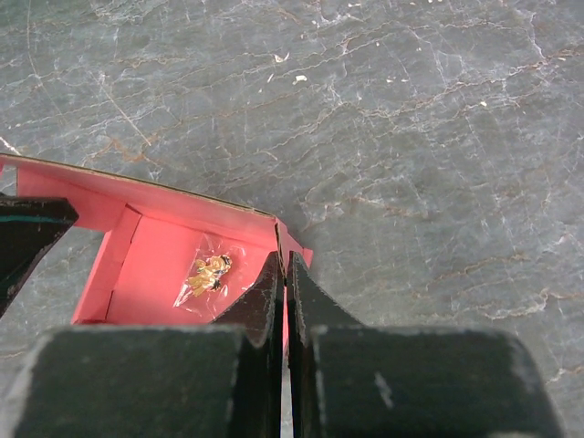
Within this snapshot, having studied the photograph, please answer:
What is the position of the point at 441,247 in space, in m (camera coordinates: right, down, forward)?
(0.095, 0.018, 0.223)

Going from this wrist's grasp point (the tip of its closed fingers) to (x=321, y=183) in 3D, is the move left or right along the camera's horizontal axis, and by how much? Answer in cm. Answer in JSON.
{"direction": "right", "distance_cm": 2.3}

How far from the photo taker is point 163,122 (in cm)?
26.8

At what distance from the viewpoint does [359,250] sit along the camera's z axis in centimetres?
22.8

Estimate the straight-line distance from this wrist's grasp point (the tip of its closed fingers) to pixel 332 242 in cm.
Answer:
8.7

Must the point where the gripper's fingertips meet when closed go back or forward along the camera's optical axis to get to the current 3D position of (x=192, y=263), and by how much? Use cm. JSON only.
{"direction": "forward", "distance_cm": 8.2}

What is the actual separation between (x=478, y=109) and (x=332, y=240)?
136 mm

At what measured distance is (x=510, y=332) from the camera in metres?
0.207

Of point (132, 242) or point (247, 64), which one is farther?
point (247, 64)

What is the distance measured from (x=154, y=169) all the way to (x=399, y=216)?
0.175 meters

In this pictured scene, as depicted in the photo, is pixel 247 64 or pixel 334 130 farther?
pixel 247 64

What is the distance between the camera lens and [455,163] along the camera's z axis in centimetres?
23.6

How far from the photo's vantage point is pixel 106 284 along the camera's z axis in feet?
0.754

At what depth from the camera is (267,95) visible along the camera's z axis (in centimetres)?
26.5

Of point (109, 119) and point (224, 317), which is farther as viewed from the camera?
point (109, 119)

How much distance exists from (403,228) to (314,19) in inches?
7.02

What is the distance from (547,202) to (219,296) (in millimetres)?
216

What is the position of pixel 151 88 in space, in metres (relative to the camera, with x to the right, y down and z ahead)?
(-0.108, -0.103, 0.277)

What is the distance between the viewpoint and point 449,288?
0.216 meters

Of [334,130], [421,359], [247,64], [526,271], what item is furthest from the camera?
[247,64]

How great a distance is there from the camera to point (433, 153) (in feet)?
0.786

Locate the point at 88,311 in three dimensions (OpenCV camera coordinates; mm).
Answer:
(-129, 59, 225)

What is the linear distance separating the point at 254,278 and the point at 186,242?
0.051 metres

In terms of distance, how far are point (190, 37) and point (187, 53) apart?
0.015 meters

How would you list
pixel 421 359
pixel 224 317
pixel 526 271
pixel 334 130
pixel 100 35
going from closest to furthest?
pixel 421 359 → pixel 224 317 → pixel 526 271 → pixel 334 130 → pixel 100 35

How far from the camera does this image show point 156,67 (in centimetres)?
28.2

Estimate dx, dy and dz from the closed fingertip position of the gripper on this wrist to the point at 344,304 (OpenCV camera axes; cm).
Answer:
(3.6, 3.4, 7.1)
